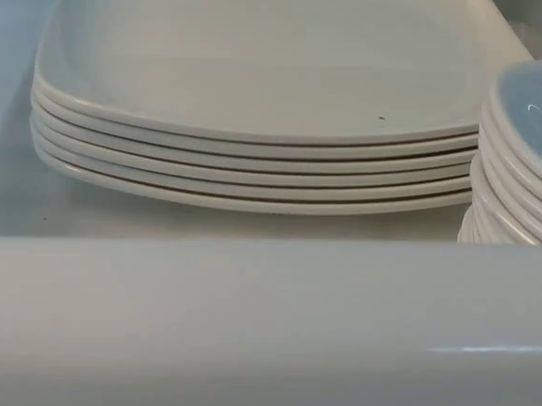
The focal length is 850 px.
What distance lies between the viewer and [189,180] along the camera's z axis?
35.1 cm

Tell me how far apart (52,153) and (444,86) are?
192mm

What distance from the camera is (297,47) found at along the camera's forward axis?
45.6 cm

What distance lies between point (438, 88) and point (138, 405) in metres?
0.32

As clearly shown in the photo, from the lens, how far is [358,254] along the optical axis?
145mm

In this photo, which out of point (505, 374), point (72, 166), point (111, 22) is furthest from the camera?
point (111, 22)

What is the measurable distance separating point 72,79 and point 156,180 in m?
0.08

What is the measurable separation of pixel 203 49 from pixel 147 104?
0.07 metres

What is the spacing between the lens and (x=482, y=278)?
141 mm

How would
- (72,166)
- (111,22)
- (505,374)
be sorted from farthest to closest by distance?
(111,22) > (72,166) > (505,374)

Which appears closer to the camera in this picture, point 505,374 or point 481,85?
point 505,374

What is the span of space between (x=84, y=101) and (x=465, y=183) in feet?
0.53

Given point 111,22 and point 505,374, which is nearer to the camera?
point 505,374

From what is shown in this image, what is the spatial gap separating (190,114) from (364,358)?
27.1cm

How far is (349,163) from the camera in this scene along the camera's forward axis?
34.9 centimetres

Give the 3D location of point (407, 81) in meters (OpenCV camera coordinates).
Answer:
(0.070, -0.063, 0.430)

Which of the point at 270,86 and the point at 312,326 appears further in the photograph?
the point at 270,86

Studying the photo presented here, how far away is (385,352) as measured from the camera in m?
0.13

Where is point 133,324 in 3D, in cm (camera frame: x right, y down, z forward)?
(-2.1, 1.9, 13.4)

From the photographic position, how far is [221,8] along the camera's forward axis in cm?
48.3

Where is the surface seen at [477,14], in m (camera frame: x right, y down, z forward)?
(0.118, -0.109, 0.477)

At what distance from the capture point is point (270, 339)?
0.13m

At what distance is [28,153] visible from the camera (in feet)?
1.36
